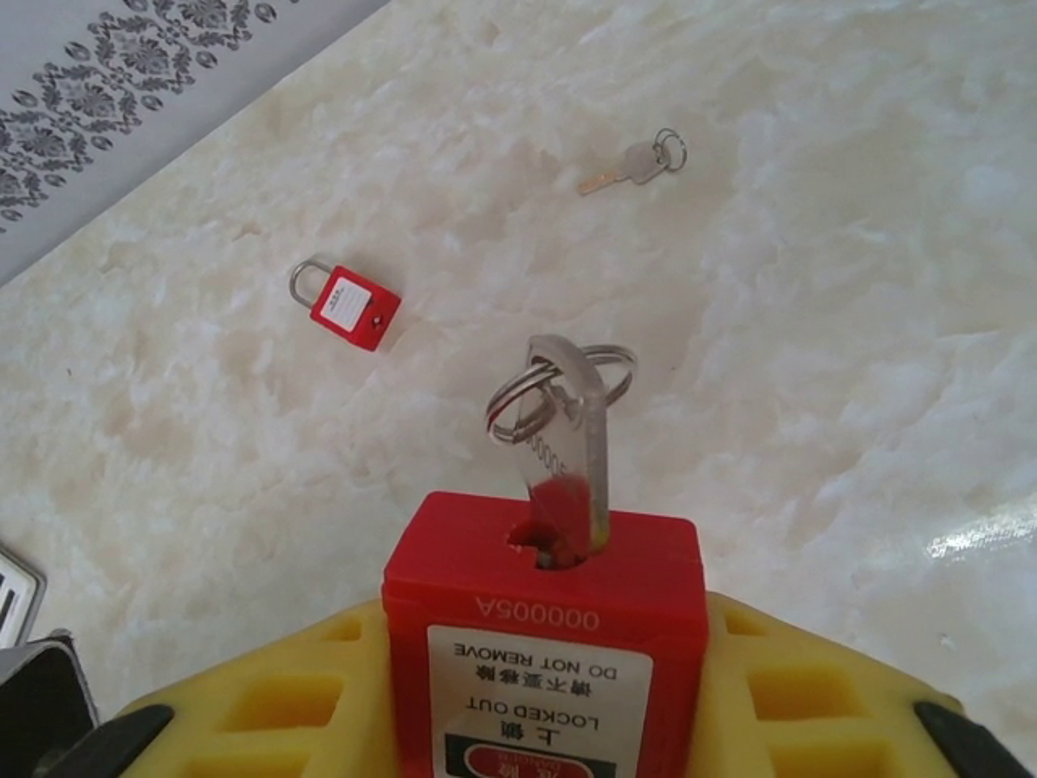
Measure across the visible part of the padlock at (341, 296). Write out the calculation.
Physical size ≈ 3.7 cm
Endpoints: (326, 326), (354, 273)
Apparent size = √((354 − 326)² + (326 − 273)²) = 60 px
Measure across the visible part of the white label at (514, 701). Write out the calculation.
Physical size ≈ 2.5 cm
Endpoints: (431, 701), (647, 701)
Apparent size = 647 − 431 = 216 px
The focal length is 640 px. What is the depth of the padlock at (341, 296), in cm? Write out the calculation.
Distance = focal length × physical size / apparent size = 640 × 3.7 / 60 = 39.5 cm
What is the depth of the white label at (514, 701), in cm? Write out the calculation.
Distance = focal length × physical size / apparent size = 640 × 2.5 / 216 = 7.4 cm
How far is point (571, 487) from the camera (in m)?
0.08
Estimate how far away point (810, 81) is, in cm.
31.9
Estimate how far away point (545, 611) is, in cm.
7.6
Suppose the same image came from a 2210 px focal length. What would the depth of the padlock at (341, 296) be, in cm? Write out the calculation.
Distance = focal length × physical size / apparent size = 2210 × 3.7 / 60 = 136.3 cm
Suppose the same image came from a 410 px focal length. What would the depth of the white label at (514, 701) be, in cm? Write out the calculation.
Distance = focal length × physical size / apparent size = 410 × 2.5 / 216 = 4.7 cm
